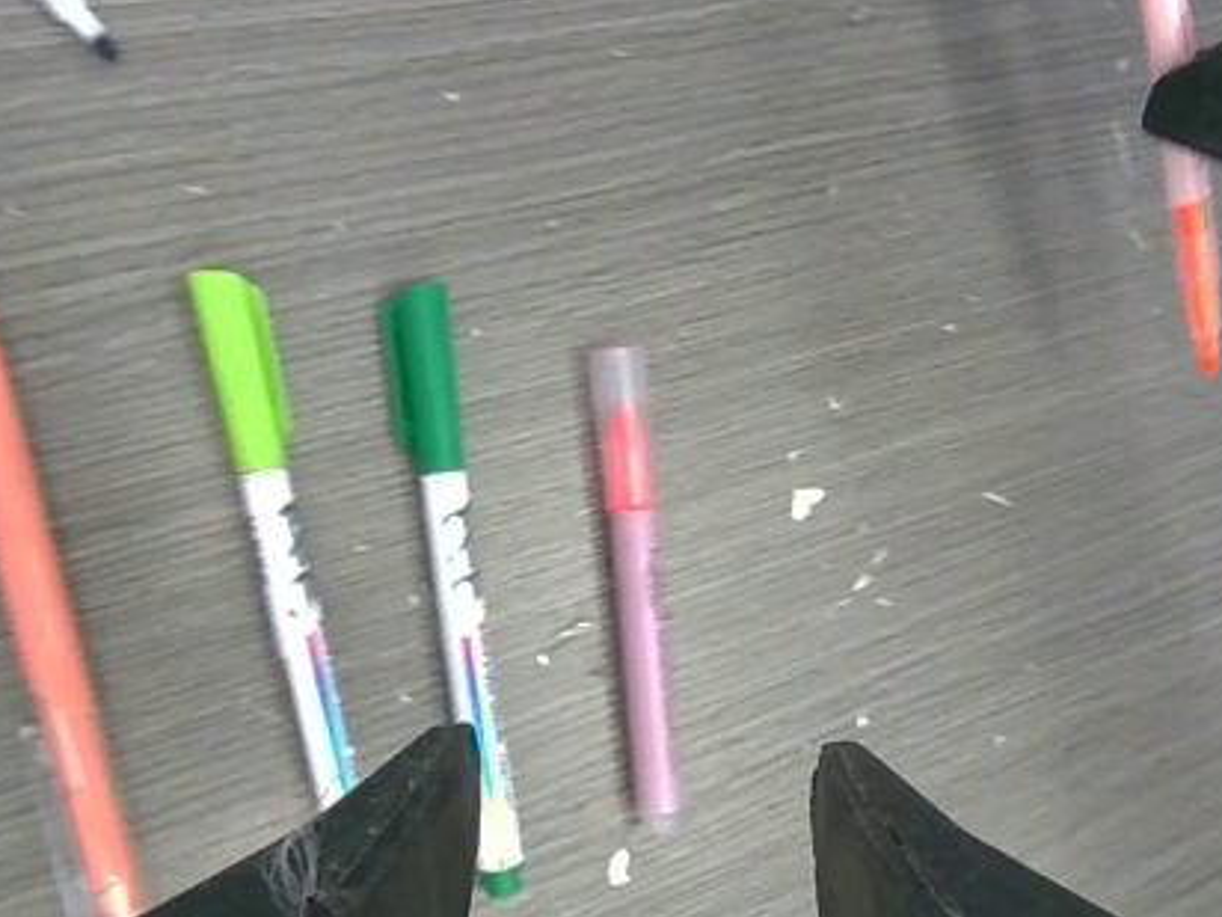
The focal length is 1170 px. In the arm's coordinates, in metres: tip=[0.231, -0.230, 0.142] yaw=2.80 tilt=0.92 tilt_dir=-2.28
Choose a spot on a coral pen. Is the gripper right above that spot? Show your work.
Coral pen: pixel (34, 595)
Going straight down, the gripper lands at: (398, 662)
Error right in the picture ≈ -0.075 m
Error up in the picture ≈ 0.016 m
Picture right, in the arm's axes = (cos(yaw), sin(yaw)) = (cos(2.80), sin(2.80)) = (-0.942, 0.335)
Picture up, in the arm's axes = (-sin(yaw), cos(yaw)) = (-0.335, -0.942)
Move = error right * picture right + error up * picture up = -0.075 * (-0.942, 0.335) + 0.016 * (-0.335, -0.942) = (0.065, -0.040) m
New position = tip + move = (0.231, -0.230) + (0.065, -0.040) = (0.296, -0.270) m
Distance to move = sqrt(0.065^2 + (-0.040)^2) = 0.076 m
Lined up (within 0.02 m)? 0.076 >= 0.02, so no
